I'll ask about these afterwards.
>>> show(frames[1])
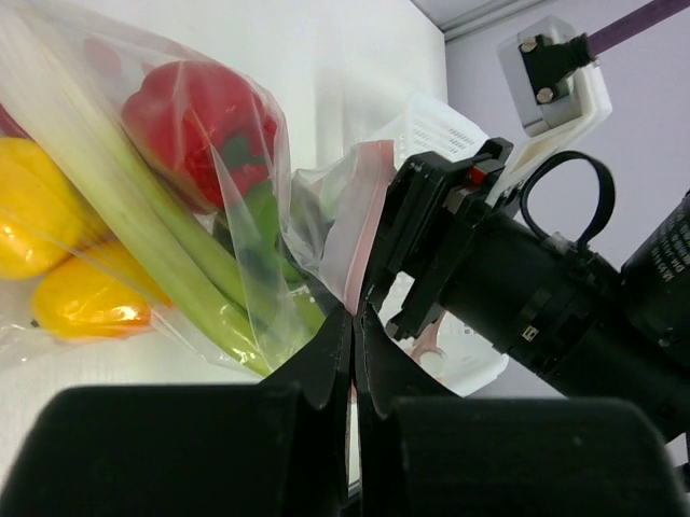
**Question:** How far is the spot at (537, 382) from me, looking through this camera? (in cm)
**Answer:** 70.4 centimetres, roughly.

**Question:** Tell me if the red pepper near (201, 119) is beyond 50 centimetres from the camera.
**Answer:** no

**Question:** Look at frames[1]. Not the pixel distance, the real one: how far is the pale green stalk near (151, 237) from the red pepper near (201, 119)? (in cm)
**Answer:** Roughly 7.5 centimetres.

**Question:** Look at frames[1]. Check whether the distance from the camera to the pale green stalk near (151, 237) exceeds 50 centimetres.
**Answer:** no

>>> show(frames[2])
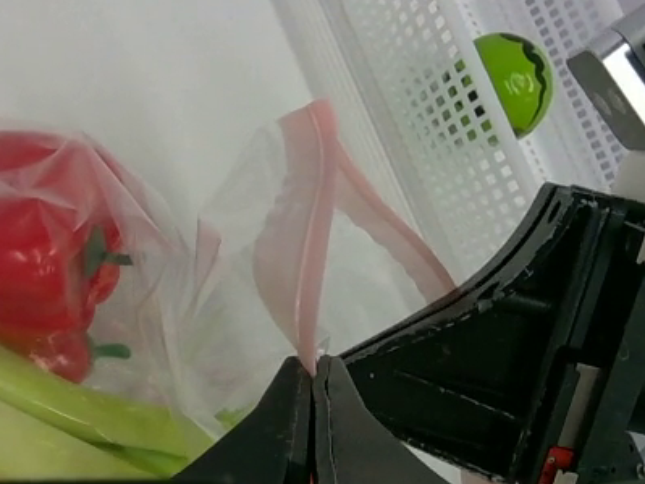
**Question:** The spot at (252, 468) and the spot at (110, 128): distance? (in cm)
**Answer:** About 30.0 centimetres, straight-line.

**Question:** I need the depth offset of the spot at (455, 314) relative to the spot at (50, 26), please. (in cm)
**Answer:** My estimate is -13.5 centimetres.

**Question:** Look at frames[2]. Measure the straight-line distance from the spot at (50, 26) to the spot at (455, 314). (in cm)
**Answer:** roughly 27.2 centimetres

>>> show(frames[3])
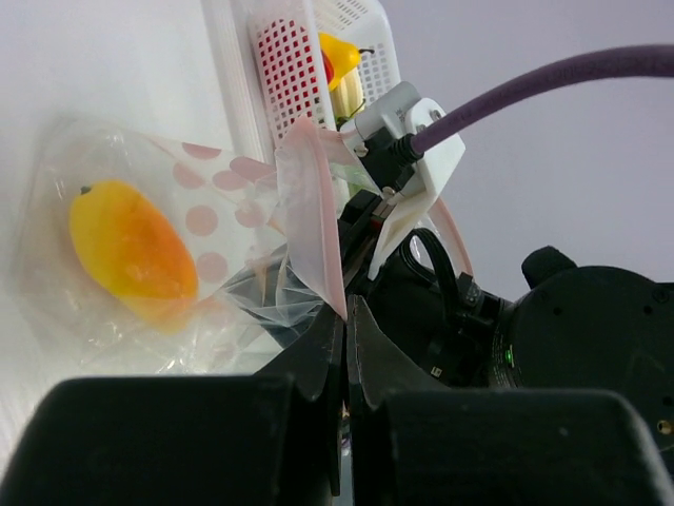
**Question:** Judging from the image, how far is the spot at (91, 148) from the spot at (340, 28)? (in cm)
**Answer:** Around 42.9 centimetres.

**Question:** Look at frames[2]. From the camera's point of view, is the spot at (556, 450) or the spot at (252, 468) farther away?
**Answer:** The spot at (556, 450) is the farther one.

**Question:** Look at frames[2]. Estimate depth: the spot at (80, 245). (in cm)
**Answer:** Close to 26.4 centimetres.

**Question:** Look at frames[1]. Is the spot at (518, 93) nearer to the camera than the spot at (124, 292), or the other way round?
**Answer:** The spot at (518, 93) sits closer.

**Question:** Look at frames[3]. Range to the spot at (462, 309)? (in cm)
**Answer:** Roughly 19.5 centimetres.

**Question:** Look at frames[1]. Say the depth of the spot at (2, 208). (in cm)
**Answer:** 21.1 centimetres, roughly.

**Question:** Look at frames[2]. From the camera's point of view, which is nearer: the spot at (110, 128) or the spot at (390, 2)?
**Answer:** Pretty sure it's the spot at (110, 128).

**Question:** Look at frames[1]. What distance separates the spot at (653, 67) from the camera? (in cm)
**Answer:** I'd estimate 61.8 centimetres.

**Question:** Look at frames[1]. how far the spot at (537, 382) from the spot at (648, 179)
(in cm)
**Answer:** Around 36.1 centimetres.

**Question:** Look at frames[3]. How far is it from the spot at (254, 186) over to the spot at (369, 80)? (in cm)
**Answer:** Roughly 32.6 centimetres.

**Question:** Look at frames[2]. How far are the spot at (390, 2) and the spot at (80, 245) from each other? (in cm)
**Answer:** Roughly 28.8 centimetres in a straight line.

